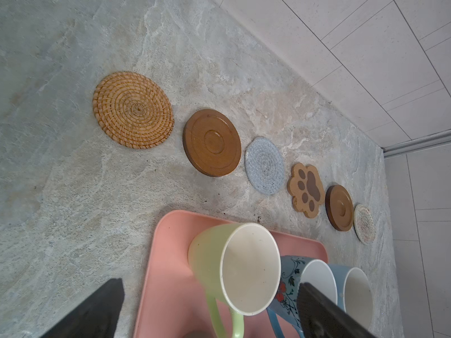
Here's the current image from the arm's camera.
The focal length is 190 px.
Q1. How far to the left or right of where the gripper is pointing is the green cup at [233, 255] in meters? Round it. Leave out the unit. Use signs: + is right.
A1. 0.03

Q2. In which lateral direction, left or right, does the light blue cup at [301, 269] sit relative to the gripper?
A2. right

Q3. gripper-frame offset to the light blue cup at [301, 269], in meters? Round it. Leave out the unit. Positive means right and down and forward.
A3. (0.11, 0.11, 0.10)

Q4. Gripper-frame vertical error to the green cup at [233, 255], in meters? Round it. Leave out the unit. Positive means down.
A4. 0.12

